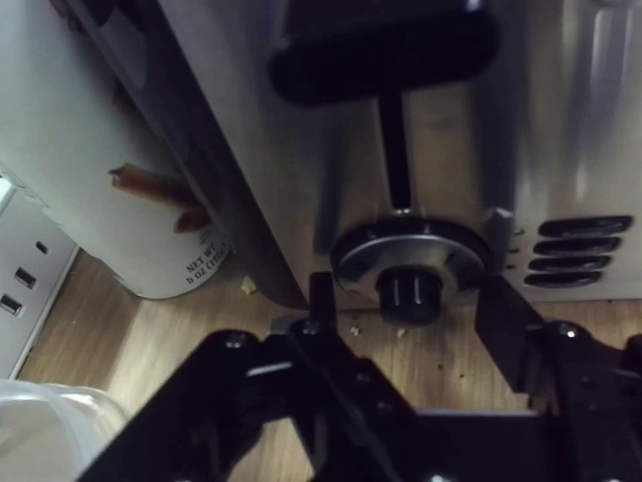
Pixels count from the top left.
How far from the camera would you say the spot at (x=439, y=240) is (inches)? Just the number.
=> 5.6
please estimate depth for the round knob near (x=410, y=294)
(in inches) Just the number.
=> 5.9
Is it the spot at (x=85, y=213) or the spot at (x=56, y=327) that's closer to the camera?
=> spot at (x=85, y=213)
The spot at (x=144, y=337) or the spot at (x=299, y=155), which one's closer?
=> spot at (x=299, y=155)
